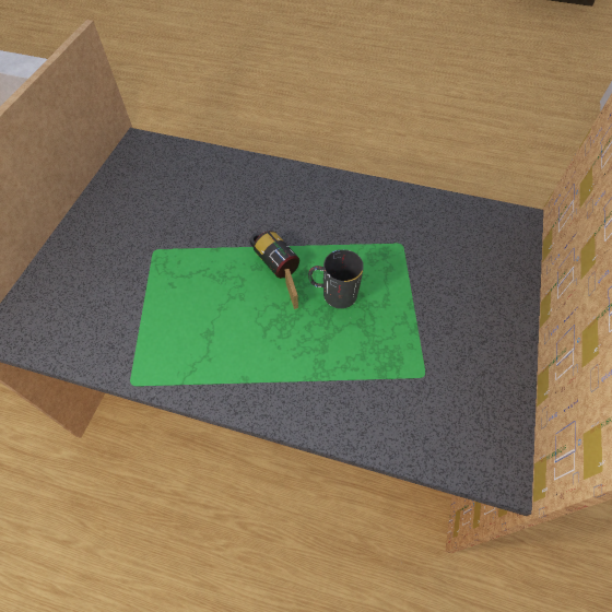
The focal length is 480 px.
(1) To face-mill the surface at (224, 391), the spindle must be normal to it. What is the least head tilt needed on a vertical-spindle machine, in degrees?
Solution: 0
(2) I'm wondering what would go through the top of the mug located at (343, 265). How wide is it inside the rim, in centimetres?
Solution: 8.8
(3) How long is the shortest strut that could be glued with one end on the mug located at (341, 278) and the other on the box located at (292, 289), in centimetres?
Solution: 3.8
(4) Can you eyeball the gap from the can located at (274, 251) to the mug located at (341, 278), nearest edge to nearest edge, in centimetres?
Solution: 6.1
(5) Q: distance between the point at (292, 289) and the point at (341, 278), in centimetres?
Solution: 14.6
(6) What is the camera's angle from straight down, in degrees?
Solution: 32
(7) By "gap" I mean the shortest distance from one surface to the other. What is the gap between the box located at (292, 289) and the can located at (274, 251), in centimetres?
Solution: 1.0
